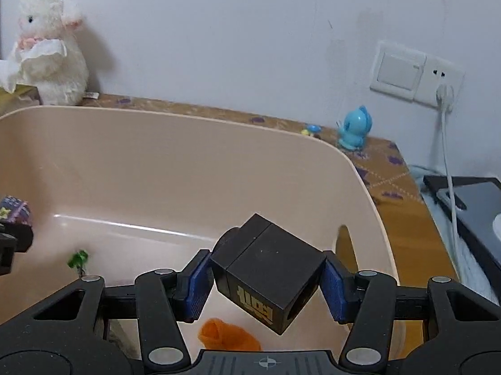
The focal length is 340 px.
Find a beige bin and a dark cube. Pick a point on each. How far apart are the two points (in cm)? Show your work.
Beige bin: at (135, 189), depth ≈ 28.6 cm
Dark cube: at (265, 268), depth ≈ 11.9 cm
Gap across the image ≈ 11.9 cm
Depth gap = 28.6 - 11.9 = 16.7 cm
Distance = √(gap across the image² + depth gap²) = √(11.9² + 16.7²) = 20.5 cm
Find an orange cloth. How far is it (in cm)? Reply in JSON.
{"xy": [218, 334], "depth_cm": 20.2}
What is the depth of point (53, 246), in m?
0.264
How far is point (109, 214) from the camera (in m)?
0.299
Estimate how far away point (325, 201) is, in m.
0.256
